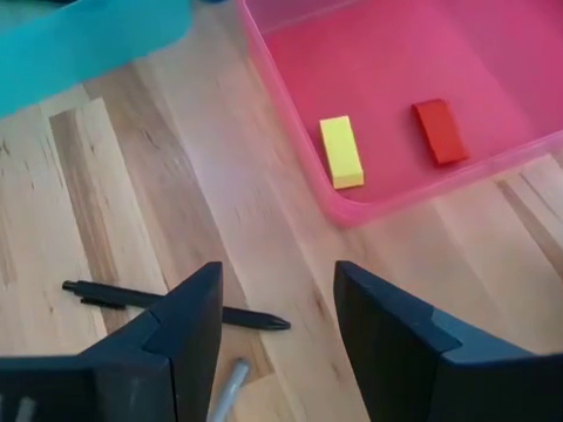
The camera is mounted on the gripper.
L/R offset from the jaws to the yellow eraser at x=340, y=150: 5 centimetres right
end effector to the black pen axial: 11 centimetres
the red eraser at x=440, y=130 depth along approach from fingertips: 16 centimetres
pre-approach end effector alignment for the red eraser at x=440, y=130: 12 centimetres right, then 2 centimetres up
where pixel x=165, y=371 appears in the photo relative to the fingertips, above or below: below
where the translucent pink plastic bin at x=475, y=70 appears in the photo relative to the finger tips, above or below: above
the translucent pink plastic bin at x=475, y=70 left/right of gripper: right
